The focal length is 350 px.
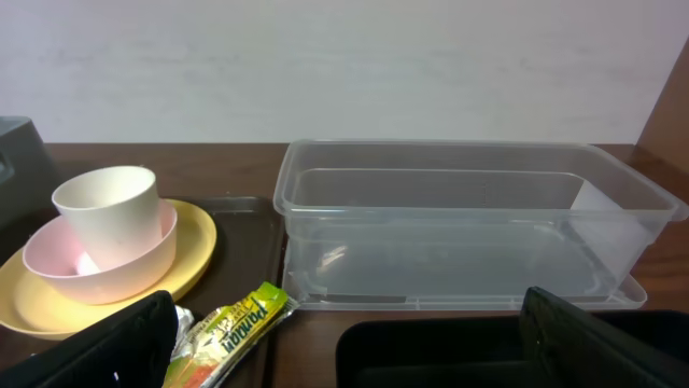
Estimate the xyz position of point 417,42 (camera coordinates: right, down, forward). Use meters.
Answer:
(0.117, -0.230, 0.535)

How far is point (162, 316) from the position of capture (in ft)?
0.294

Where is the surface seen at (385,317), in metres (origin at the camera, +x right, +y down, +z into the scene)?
(0.037, 0.104, 0.290)

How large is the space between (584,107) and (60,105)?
88.3cm

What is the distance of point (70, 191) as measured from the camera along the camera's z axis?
29.2 cm

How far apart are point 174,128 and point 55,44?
20.2cm

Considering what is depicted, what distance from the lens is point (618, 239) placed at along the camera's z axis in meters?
0.279

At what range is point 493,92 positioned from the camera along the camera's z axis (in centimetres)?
57.5

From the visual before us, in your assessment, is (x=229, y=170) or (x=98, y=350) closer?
(x=98, y=350)

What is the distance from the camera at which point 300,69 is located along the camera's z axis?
0.553 metres

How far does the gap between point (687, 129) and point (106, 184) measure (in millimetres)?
788

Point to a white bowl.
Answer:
(65,269)

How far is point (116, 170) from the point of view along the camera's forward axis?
31.5cm

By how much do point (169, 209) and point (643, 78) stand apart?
2.394 feet

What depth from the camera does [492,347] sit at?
0.821 ft

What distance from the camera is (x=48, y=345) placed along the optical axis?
0.261 meters

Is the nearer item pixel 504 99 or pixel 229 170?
pixel 229 170

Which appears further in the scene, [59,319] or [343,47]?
[343,47]

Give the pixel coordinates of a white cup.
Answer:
[108, 205]
